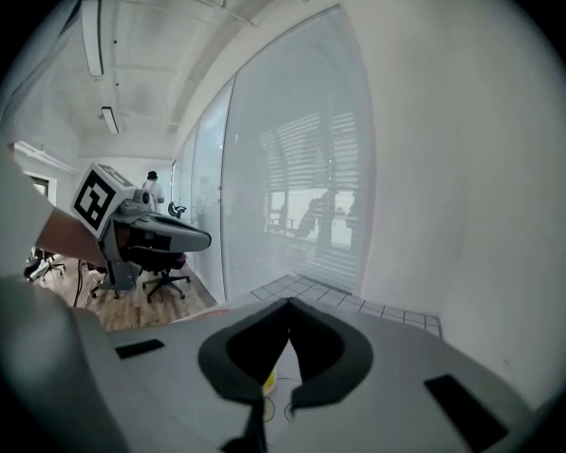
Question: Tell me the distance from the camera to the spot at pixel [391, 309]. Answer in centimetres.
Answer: roughly 34 cm

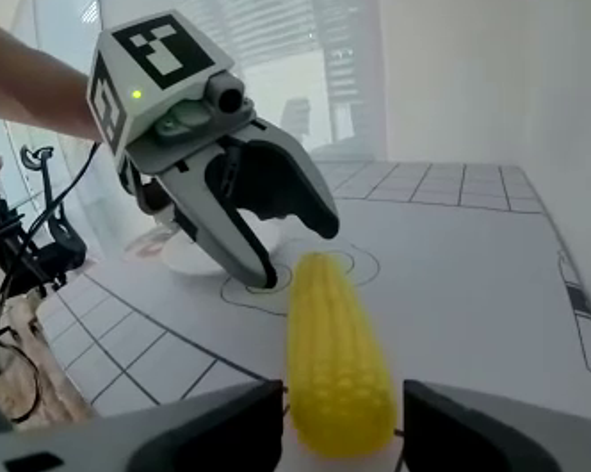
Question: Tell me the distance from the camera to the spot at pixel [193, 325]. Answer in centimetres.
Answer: roughly 22 cm

